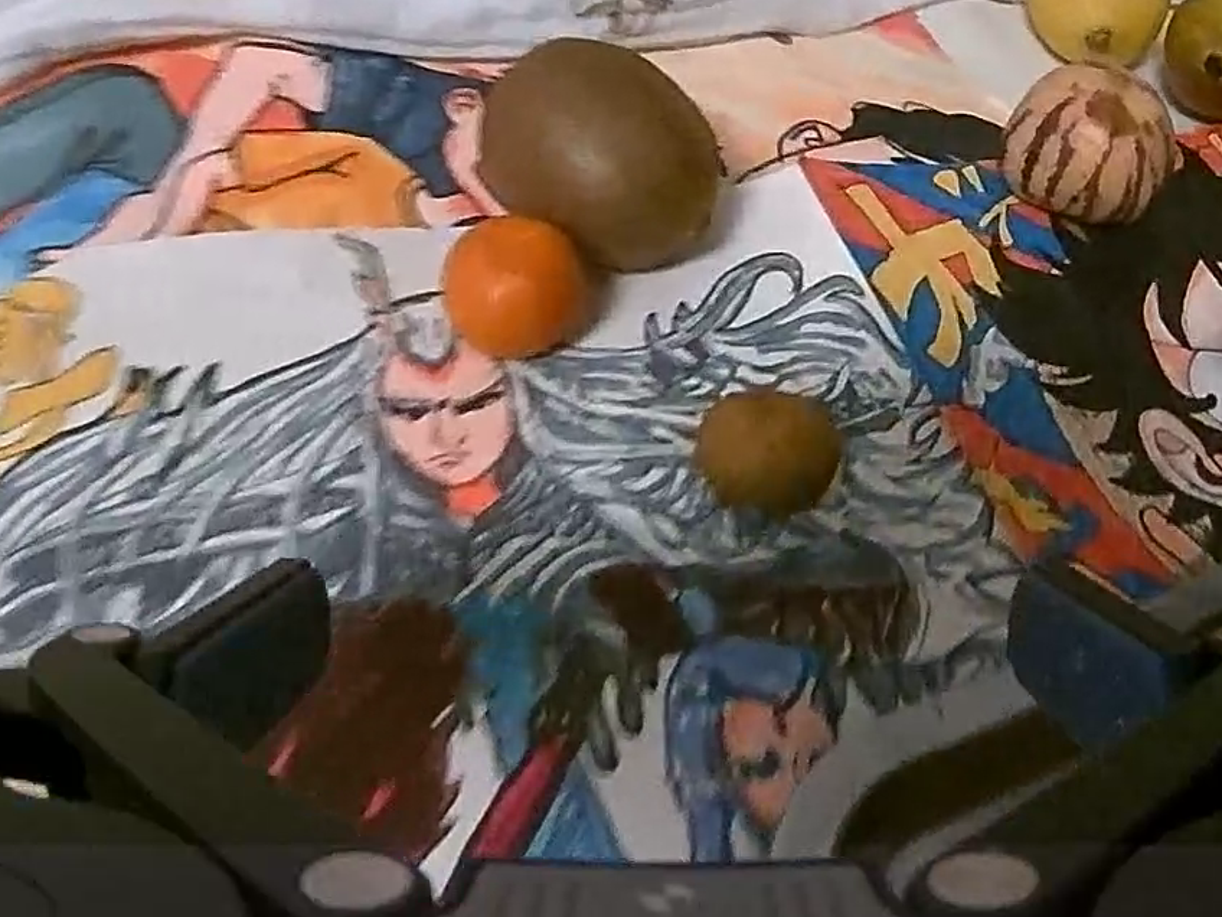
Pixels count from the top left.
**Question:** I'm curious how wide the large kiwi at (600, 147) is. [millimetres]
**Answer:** 64 millimetres.

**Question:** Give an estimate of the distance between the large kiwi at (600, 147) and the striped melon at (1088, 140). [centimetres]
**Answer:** 14.0 centimetres.

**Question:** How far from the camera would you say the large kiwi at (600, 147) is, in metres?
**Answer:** 0.249 metres.

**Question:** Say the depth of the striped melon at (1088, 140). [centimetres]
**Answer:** 28.5 centimetres.

